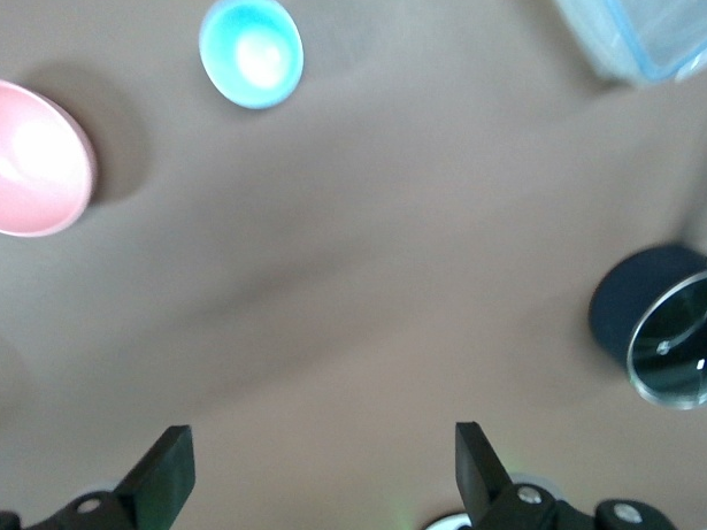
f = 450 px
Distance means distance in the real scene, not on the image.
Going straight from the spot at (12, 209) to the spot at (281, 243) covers 25.9 cm.
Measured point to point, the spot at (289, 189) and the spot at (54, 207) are 23.0 cm apart.
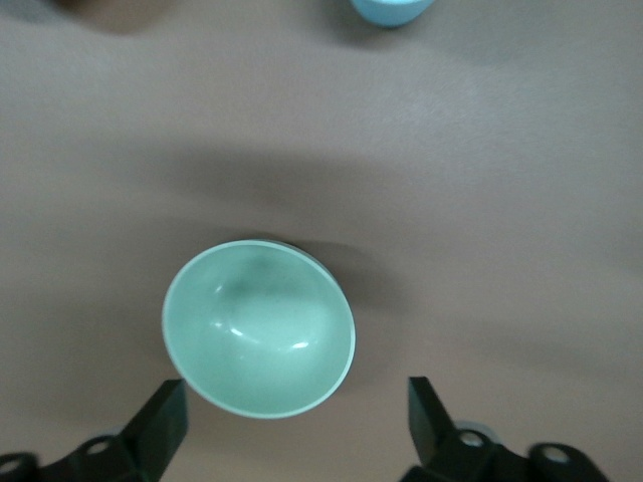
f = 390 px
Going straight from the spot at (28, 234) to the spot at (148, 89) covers 16.4 cm.
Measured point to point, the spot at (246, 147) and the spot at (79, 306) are 20.7 cm apart.
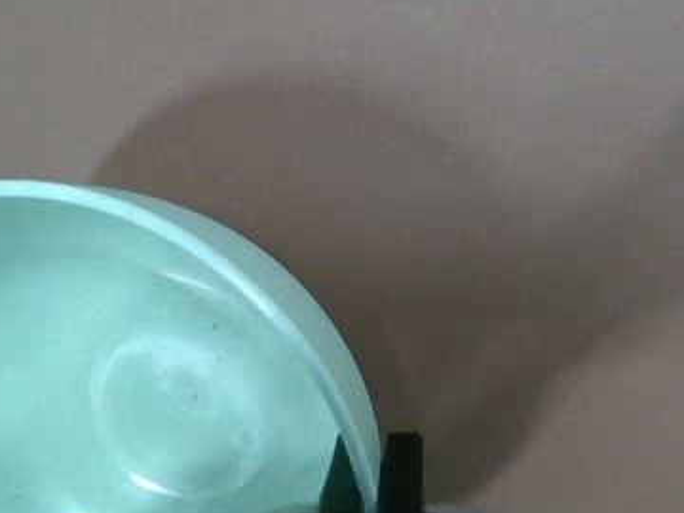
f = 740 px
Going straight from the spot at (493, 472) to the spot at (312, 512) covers 8.7 cm.
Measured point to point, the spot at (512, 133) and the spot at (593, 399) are 7.4 cm apart.
